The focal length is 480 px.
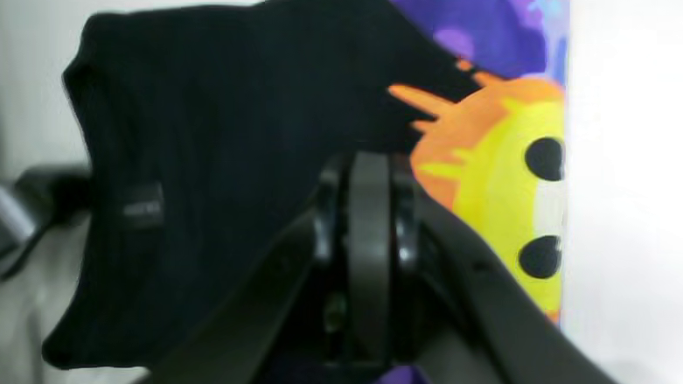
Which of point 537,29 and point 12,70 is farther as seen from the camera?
point 12,70

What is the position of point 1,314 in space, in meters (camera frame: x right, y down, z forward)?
(-0.277, 0.101, 0.406)

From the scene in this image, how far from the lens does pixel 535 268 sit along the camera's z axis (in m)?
0.174

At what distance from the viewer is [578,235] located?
0.174 meters

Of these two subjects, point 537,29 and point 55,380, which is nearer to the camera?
point 537,29

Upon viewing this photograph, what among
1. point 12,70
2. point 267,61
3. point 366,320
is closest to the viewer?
point 366,320

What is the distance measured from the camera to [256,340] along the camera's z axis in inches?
2.71

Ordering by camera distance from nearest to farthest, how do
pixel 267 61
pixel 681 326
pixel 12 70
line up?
pixel 681 326 → pixel 267 61 → pixel 12 70

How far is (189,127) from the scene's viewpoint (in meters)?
0.290

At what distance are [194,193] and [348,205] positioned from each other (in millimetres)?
205

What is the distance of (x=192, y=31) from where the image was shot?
0.978ft

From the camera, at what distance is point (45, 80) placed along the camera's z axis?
39.3cm

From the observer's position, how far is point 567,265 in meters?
0.174

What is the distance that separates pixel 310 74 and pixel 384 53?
41 mm

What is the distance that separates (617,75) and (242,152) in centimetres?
18.2

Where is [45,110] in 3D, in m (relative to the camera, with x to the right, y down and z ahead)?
(-0.224, -0.061, 0.389)

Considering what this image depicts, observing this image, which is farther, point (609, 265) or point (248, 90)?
point (248, 90)

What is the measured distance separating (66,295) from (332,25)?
0.270 metres

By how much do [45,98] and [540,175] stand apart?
14.72 inches

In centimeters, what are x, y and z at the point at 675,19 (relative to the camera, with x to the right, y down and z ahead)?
(11.8, -6.1, 16.6)

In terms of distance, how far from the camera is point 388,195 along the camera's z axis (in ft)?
0.323

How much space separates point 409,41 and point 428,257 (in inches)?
5.90

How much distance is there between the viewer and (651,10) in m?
0.170
